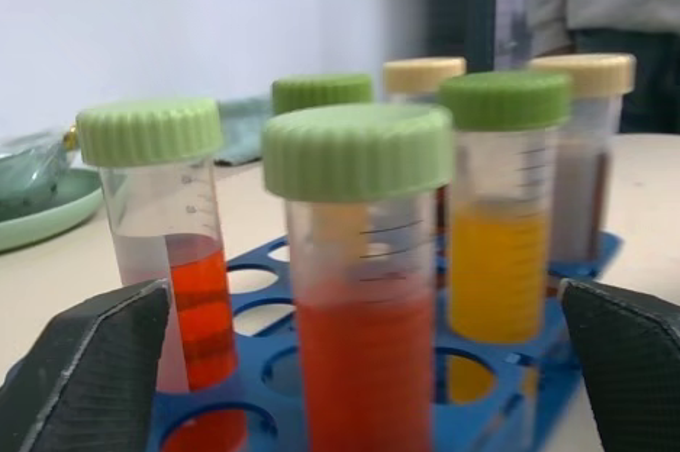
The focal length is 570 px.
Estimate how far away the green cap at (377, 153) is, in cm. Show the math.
Physical span ≈ 3.6 cm
Edges: (263, 153), (451, 153)
Span in pixels = 451 - 263 = 188 px
Distance = focal length · physical span / span in pixels = 570 · 3.6 / 188 = 10.9 cm
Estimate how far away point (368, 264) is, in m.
0.110
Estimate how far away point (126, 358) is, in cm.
8.0
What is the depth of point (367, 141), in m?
0.099
